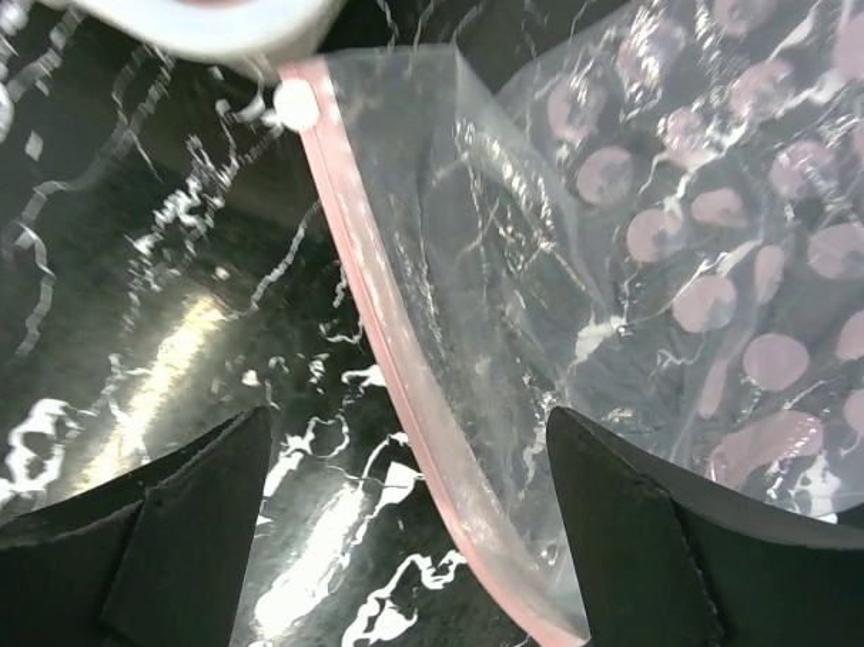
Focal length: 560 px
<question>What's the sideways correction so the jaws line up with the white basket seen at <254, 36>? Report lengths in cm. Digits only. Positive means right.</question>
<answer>-4.0</answer>
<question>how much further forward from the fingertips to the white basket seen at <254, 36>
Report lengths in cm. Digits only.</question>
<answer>7.7</answer>
